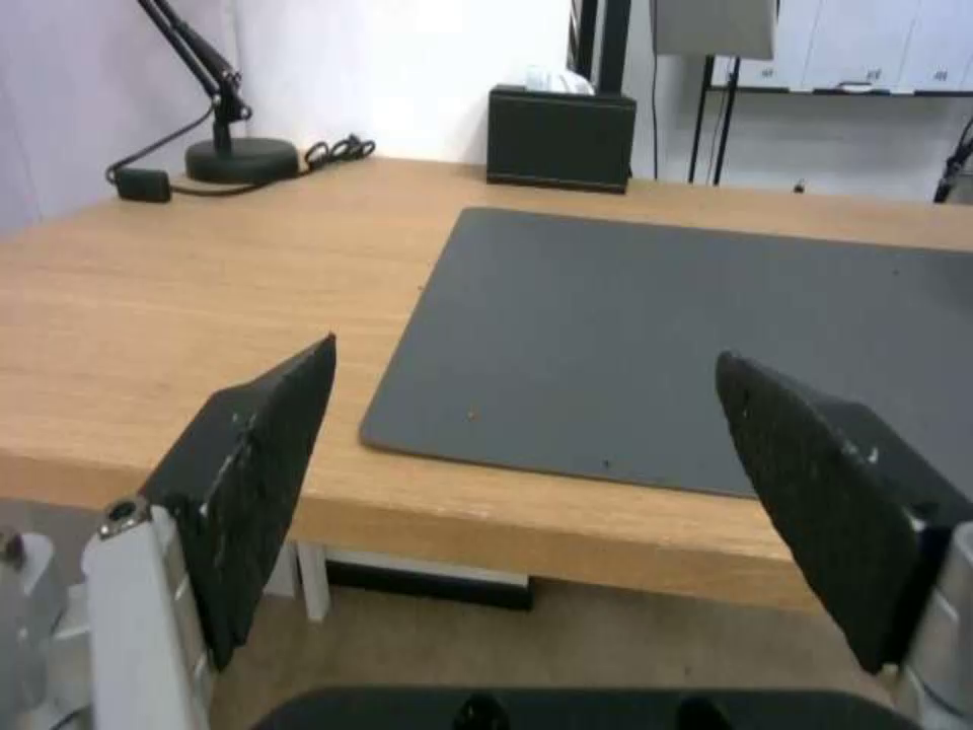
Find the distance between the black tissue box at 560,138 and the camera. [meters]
0.670 meters
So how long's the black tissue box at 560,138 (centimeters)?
19.7 centimeters
